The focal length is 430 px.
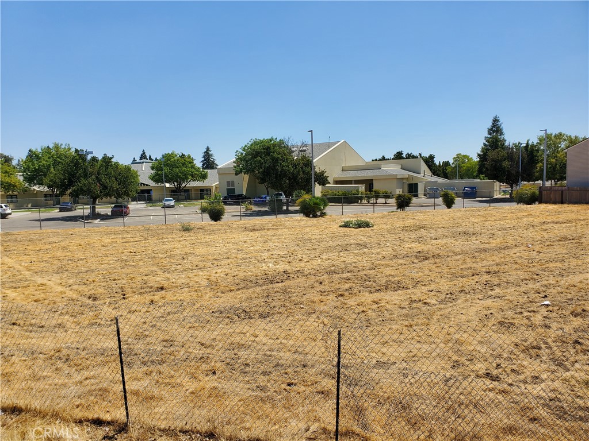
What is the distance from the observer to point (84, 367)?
7117 mm

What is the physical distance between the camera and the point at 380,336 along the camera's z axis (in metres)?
8.23

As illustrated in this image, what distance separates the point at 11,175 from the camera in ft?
225

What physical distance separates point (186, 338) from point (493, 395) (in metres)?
5.40

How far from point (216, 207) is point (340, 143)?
41.5 metres

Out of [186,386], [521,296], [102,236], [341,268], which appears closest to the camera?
[186,386]

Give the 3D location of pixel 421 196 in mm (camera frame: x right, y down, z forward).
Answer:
(19223, -3602, 64562)

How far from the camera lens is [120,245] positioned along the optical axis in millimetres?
20906

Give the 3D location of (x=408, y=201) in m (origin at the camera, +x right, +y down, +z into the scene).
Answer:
(10.45, -1.72, 39.34)

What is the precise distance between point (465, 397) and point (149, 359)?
5.06 meters

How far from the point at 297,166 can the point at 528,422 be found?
45792 millimetres

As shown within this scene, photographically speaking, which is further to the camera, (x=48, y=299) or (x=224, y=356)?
(x=48, y=299)

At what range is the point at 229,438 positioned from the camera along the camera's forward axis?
5.13 m

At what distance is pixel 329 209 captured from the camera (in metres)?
46.8

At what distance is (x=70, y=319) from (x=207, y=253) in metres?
8.20

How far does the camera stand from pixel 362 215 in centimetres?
3516

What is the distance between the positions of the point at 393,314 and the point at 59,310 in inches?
312

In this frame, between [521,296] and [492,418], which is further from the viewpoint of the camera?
[521,296]

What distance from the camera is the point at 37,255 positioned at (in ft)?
60.2

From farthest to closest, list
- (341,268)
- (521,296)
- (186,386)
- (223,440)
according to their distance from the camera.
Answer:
1. (341,268)
2. (521,296)
3. (186,386)
4. (223,440)

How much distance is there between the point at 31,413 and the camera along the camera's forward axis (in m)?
5.71

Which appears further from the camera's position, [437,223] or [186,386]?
[437,223]

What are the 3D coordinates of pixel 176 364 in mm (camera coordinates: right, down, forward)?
(-1985, 2420, 7188)
